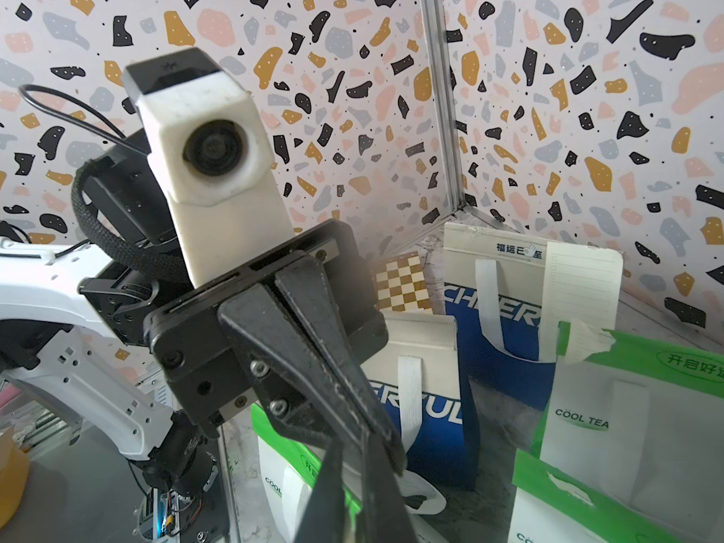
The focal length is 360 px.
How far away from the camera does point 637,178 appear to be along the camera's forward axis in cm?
54.6

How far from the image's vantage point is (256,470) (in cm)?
59.5

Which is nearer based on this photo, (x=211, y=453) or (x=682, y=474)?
(x=682, y=474)

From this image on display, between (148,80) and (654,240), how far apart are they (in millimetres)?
701

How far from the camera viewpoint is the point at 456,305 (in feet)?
1.680

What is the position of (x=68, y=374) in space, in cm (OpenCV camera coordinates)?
(-33.7, 10.9, 41.1)

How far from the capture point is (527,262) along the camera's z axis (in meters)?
0.424

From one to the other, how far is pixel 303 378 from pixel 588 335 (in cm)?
28.4

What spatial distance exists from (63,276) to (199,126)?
0.814ft

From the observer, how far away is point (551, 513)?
26.1 cm

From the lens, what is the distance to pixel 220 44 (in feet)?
2.002

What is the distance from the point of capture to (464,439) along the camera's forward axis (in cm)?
40.3

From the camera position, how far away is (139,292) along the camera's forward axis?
24.6 cm

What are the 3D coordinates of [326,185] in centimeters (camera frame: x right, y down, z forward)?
(-8.3, -18.6, 81.6)

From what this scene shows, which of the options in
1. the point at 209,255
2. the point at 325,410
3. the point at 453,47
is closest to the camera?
the point at 325,410

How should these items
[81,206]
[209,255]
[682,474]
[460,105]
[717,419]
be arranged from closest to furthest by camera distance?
[209,255] → [81,206] → [717,419] → [682,474] → [460,105]

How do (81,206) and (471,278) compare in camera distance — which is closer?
(81,206)

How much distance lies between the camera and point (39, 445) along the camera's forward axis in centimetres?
75.3

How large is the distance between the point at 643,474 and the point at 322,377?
359 mm

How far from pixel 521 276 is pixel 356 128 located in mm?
505

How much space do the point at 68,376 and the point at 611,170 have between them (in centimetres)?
79.8

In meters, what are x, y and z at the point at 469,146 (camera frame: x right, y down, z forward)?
(0.256, -0.279, 0.845)

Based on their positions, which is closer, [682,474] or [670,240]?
[682,474]
